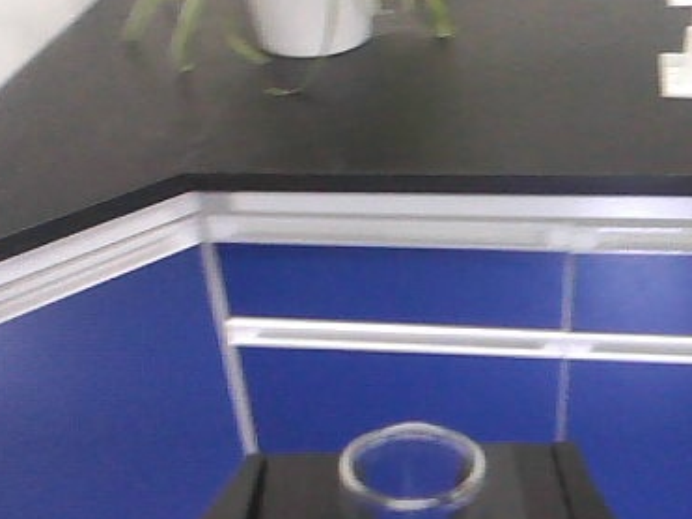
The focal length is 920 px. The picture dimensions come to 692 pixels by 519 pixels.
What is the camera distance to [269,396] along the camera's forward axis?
112.0cm

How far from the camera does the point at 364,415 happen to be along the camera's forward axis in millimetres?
1110

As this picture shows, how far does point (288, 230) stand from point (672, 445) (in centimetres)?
51.8

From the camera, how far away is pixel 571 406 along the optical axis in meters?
1.051

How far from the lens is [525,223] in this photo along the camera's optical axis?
2.993 feet

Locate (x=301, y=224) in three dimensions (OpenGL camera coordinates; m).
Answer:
(-0.046, 0.036, -0.964)

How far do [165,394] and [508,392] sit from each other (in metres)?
0.393

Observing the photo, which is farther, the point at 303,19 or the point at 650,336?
the point at 303,19

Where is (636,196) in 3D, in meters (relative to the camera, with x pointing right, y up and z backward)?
(0.273, 0.059, -0.850)

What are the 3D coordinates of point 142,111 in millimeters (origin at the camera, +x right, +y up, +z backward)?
(-223, 163, -1040)

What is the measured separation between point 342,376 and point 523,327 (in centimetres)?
22.4

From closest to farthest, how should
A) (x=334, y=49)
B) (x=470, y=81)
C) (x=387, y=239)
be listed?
(x=387, y=239), (x=470, y=81), (x=334, y=49)

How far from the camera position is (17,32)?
1162 millimetres

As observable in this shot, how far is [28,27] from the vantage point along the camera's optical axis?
1.187 metres

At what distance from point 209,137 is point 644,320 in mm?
498

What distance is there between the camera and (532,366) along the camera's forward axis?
1026 mm

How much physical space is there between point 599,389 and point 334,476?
3.170 feet

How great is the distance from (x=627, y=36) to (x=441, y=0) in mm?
277

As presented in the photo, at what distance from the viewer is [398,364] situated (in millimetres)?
1056

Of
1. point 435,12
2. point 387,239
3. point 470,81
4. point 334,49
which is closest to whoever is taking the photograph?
point 387,239

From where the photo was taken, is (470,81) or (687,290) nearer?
(687,290)

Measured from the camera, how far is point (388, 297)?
3.295 feet
